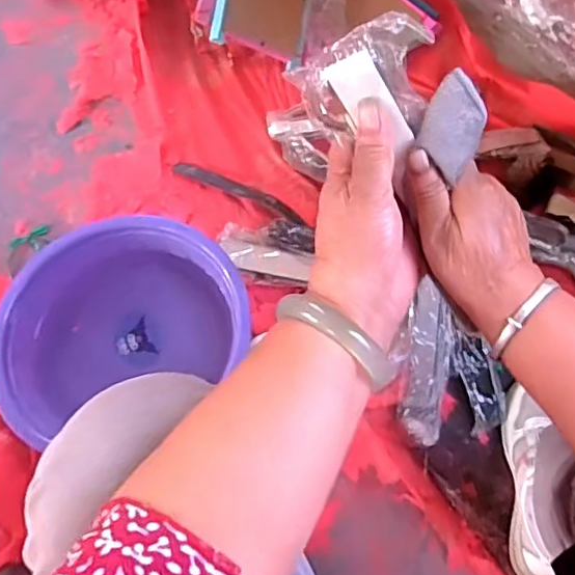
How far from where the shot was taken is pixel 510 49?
1194 millimetres

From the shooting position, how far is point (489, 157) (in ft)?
3.195

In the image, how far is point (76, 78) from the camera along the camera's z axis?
3.757 ft

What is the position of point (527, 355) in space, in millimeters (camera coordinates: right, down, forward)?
(139, 39, 334)

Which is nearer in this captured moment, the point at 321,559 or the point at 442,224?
the point at 442,224

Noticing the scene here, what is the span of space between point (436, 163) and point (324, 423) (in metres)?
0.162

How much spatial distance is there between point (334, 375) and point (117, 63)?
39.55 inches

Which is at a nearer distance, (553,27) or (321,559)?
(321,559)

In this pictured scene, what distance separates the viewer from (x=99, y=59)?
1155mm

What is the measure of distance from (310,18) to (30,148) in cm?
55.4

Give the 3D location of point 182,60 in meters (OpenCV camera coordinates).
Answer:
(-0.192, -0.429, 1.125)

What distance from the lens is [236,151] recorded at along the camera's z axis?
1034mm

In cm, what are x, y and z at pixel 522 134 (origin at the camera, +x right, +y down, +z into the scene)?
(40.8, -26.5, 96.2)

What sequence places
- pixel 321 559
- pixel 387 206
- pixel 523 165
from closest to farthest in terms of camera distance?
pixel 387 206 < pixel 321 559 < pixel 523 165

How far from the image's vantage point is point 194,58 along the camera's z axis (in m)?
1.123

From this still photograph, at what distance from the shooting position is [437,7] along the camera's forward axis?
1.146m

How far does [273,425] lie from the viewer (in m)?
0.302

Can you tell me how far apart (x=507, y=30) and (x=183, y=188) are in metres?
0.762

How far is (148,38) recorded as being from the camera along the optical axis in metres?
1.153

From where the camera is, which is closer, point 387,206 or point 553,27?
point 387,206

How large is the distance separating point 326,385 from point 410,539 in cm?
55.3

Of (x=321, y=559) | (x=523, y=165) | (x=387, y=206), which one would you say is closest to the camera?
(x=387, y=206)

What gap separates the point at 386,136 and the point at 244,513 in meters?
0.207
